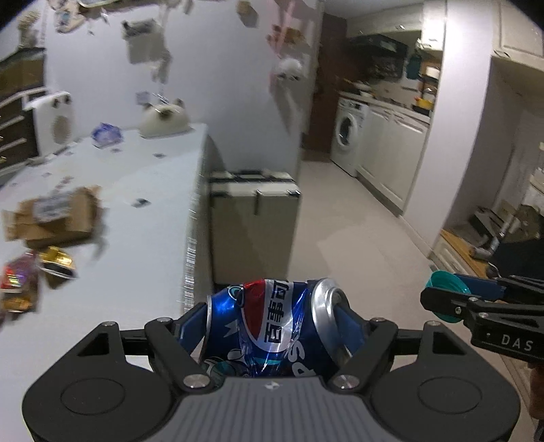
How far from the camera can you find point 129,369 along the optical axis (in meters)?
0.061

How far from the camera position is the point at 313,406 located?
5.2cm

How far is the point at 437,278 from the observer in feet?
0.592

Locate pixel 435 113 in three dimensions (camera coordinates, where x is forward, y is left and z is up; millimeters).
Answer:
(1303, -1130, 932)

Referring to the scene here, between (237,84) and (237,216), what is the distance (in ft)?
1.714

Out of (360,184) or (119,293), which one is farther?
(360,184)

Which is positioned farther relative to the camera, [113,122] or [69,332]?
[113,122]

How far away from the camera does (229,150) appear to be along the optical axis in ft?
3.263

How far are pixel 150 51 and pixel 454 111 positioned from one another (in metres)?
1.690

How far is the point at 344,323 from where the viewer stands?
4.69 inches

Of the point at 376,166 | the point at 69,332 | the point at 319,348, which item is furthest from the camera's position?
the point at 376,166

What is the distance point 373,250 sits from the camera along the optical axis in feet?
5.175

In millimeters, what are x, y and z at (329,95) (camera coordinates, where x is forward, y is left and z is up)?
(2680, -723, 1891)

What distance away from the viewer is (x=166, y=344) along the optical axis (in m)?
0.080

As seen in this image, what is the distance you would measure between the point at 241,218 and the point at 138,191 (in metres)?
0.554

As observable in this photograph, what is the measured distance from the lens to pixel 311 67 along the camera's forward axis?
0.831 meters

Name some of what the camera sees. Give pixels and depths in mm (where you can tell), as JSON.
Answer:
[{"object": "white table", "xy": [142, 244], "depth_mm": 291}, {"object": "torn cardboard box", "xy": [54, 211], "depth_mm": 249}, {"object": "cap", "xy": [446, 280], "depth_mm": 180}, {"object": "washing machine", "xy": [346, 136], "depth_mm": 2540}, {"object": "red wrapper", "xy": [16, 282]}, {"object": "gold wrapper", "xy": [56, 263], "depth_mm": 216}]

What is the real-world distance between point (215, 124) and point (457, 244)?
153.0cm
